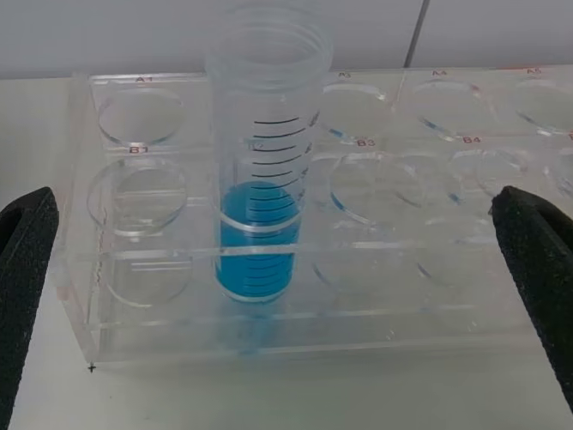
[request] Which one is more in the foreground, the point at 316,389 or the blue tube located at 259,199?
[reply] the blue tube located at 259,199
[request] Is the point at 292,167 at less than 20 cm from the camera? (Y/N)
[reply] Y
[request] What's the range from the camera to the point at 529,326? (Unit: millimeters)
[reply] around 247 mm
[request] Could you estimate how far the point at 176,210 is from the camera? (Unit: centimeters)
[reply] around 22.3 cm
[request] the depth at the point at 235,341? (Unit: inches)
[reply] around 8.9 in
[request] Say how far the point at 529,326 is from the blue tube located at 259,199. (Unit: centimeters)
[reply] around 15.1 cm
